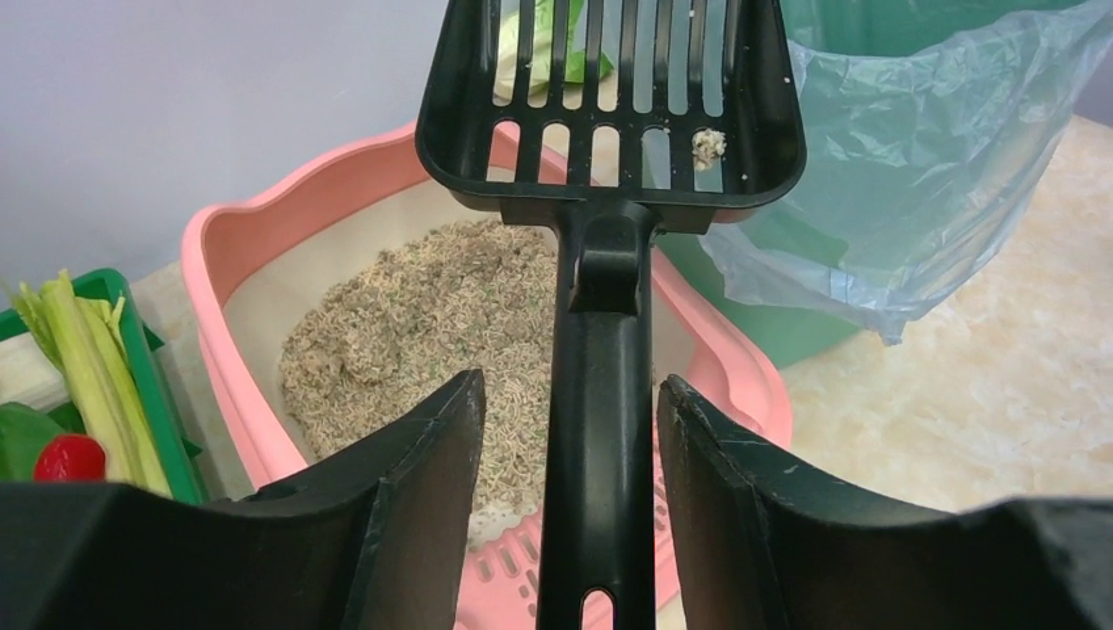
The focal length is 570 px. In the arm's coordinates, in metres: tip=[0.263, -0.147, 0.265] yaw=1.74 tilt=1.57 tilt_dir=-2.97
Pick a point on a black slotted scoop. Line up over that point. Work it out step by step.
Black slotted scoop: at (604, 219)
Spot straight below the gripper: (565, 388)
Gap right in the picture ≈ 0.013 m
Gap up in the picture ≈ 0.018 m
Picture right, in the arm's axes = (cos(yaw), sin(yaw)) = (cos(1.74), sin(1.74)) = (-0.168, 0.986)
Picture up, in the arm's axes = (-sin(yaw), cos(yaw)) = (-0.986, -0.168)
Move = gap right * picture right + gap up * picture up = 0.013 * (-0.168, 0.986) + 0.018 * (-0.986, -0.168) = (-0.020, 0.010) m
Goal = tip + move = (0.263, -0.147) + (-0.020, 0.010) = (0.243, -0.137) m
Length of the move = sqrt((-0.020)^2 + 0.010^2) = 0.022 m
Lined up before moving (within 0.02 m)? 0.022 >= 0.02, so no
